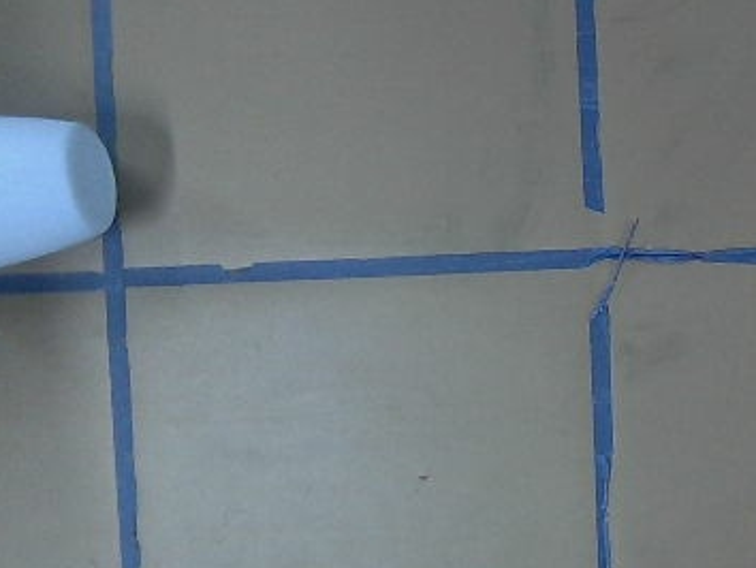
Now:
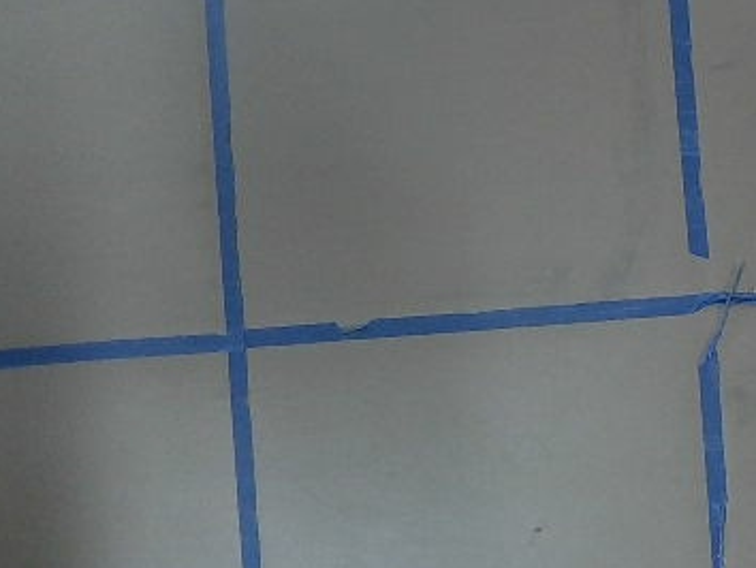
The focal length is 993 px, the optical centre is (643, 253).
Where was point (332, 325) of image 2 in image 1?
[215, 267]
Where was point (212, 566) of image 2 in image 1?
[86, 509]
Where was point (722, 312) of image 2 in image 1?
[615, 267]
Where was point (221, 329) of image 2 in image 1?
[98, 267]
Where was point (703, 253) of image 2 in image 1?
[598, 206]
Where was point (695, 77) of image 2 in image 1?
[597, 30]
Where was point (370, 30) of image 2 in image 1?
out of view
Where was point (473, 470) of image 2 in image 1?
[359, 417]
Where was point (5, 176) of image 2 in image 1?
out of view
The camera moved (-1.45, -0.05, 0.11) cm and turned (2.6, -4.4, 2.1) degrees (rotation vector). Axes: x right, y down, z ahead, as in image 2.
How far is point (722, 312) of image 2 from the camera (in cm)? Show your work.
In image 1: (615, 267)
Lens distortion: small
Corrected for the turn = (615, 267) rotated by (-2.6, 4.4, -2.1) degrees = (693, 312)
Shift in x = 693 - 722 = -29 px
Pixels from centre = 693 - 643 = 50 px
Depth = (focal length × move right - pixels from centre × move ahead) / shift = (993 × (-1.45) - 50 × 0.11) / (-29) = (-1439.85 - 5.5) / (-29) = -1445.35 / (-29) = 49.8 cm
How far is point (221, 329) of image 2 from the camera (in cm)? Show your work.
In image 1: (98, 267)
Lens distortion: small
Corrected for the turn = (98, 267) rotated by (-2.6, 4.4, -2.1) degrees = (194, 329)
Shift in x = 194 - 221 = -27 px
Pixels from centre = 194 - 643 = -449 px
Depth = (focal length × move right - pixels from centre × move ahead) / shift = (993 × (-1.45) - (-449) × 0.11) / (-27) = (-1439.85 - (-49.39)) / (-27) = -1390.46 / (-27) = 51.5 cm
